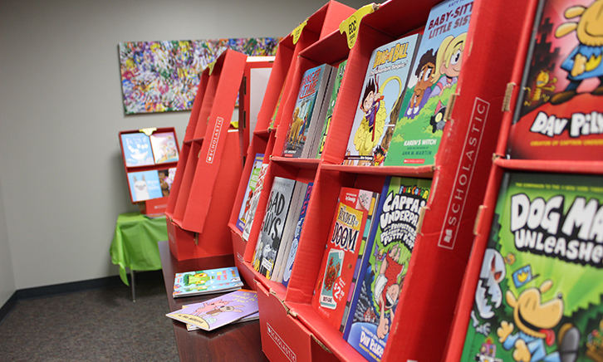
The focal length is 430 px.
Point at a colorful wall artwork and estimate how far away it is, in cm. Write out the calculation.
Position in the image: (174, 69)
Edge pixels: (122, 87), (278, 37)
Size in the image = √((278 - 122)² + (87 - 37)²) = 164 px
Actual size ≈ 89.5 cm
Distance = focal length × actual size / size in the image = 430 × 89.5 / 164 = 234.7 cm
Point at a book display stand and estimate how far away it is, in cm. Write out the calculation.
Position in the image: (207, 166)
Edge pixels: (193, 257), (227, 50)
Size in the image = √((227 - 193)² + (257 - 50)²) = 210 px
Actual size ≈ 65.9 cm
Distance = focal length × actual size / size in the image = 430 × 65.9 / 210 = 134.9 cm
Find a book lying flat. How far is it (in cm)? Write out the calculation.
Position in the image: (218, 310)
Edge pixels: (167, 316), (257, 301)
Size in the image = √((257 - 167)² + (316 - 301)²) = 91 px
Actual size ≈ 19.7 cm
Distance = focal length × actual size / size in the image = 430 × 19.7 / 91 = 93.1 cm
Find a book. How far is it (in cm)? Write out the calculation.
Position in the image: (342, 253)
Edge pixels: (326, 320), (359, 190)
Size in the image = √((359 - 326)² + (320 - 190)²) = 134 px
Actual size ≈ 21.7 cm
Distance = focal length × actual size / size in the image = 430 × 21.7 / 134 = 69.6 cm
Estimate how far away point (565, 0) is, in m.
0.472
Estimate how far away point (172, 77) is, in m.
2.369
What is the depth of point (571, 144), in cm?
45.3
